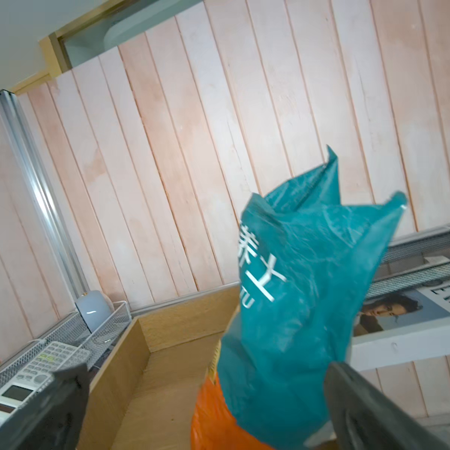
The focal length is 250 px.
<question>I need to center on the teal bag at (311, 244). Shift left or right?</question>
<answer>right</answer>
<question>how far away is the teal bag at (311, 244) from the camera in this shot</question>
<answer>0.151 m</answer>
<question>how far is the teal bag at (311, 244) off the gripper line vertically in the hand cam</question>
<answer>up 0.013 m</answer>
